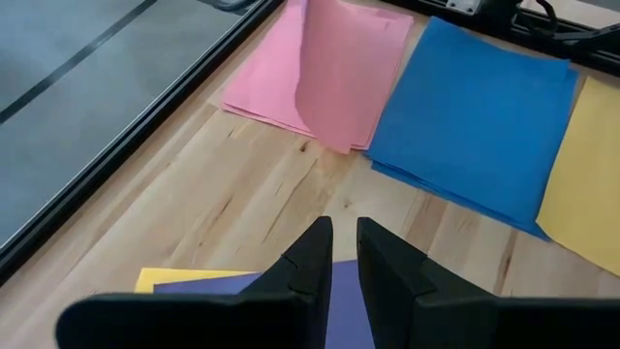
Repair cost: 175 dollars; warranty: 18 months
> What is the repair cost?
175 dollars
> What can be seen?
Pink, blue, yellow and purple sheets, a wooden table, black frame bars, a cable and black gripper fingers.
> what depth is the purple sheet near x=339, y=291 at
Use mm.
348 mm
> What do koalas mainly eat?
Eucalyptus leaves
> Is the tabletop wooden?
Yes, it is.
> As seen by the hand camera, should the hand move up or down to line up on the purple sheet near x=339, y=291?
Down
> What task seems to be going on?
The gripper seems to be handling or sorting coloured sheets into piles.
